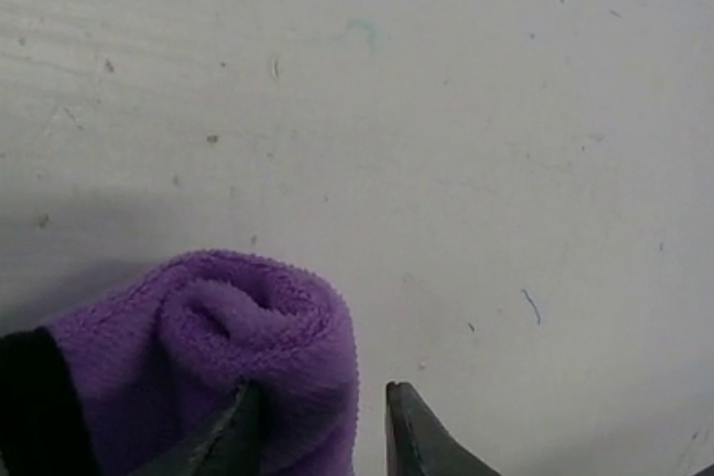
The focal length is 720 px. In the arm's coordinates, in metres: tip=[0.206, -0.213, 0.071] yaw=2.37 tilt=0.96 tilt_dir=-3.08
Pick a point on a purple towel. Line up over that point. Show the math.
Purple towel: at (130, 368)
Spot straight below the gripper: (325, 391)
Offset right in the picture ~ -0.026 m
Offset up in the picture ~ 0.002 m
Picture right, in the arm's axes = (cos(yaw), sin(yaw)) = (cos(2.37), sin(2.37)) = (-0.717, 0.697)
Picture up, in the arm's axes = (-sin(yaw), cos(yaw)) = (-0.697, -0.717)
Move = offset right * picture right + offset up * picture up = -0.026 * (-0.717, 0.697) + 0.002 * (-0.697, -0.717) = (0.017, -0.020) m
Target = tip + move = (0.206, -0.213) + (0.017, -0.020) = (0.223, -0.233) m
Length of the move = sqrt(0.017**2 + (-0.020)**2) = 0.026 m
Already lined up (within 0.02 m)? 0.026 >= 0.02, so no
